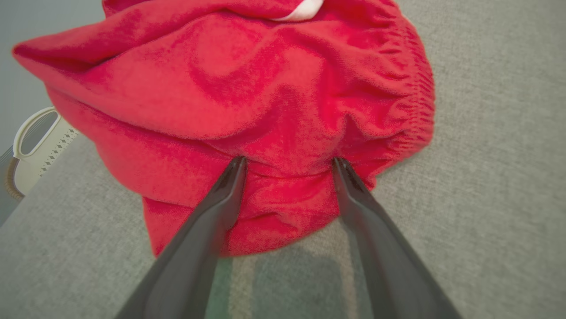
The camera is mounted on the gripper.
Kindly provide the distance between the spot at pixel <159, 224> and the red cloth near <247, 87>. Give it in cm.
7.1 centimeters.
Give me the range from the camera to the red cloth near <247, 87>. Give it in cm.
9.5 centimeters.
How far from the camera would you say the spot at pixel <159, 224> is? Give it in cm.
9.3 centimeters.
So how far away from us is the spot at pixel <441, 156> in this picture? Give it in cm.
9.4 centimeters.
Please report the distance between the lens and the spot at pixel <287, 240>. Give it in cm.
8.6 centimeters.
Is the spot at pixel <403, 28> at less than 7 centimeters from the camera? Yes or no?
No.
